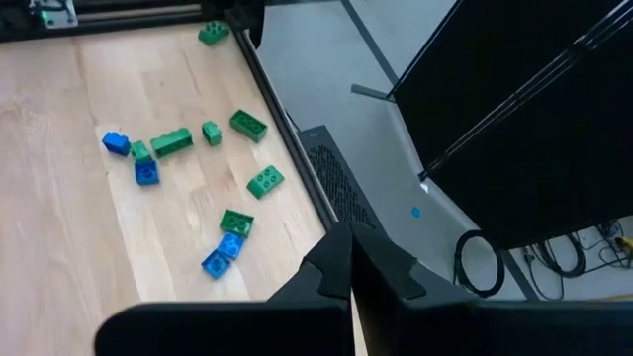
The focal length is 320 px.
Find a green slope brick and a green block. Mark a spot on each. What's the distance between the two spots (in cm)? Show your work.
Green slope brick: at (168, 143), depth ≈ 53.0 cm
Green block: at (242, 122), depth ≈ 59.5 cm
Gap in the image plane ≈ 11.8 cm
Depth gap = 59.5 − 53.0 = 6.5 cm
Distance = √(gap in the image plane² + depth gap²) = √(11.8² + 6.5²) = 13.5 cm
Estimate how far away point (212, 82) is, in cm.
63.6
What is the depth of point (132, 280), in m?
0.460
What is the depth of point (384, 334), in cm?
6.9
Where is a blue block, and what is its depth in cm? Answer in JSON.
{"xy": [115, 141], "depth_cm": 50.7}
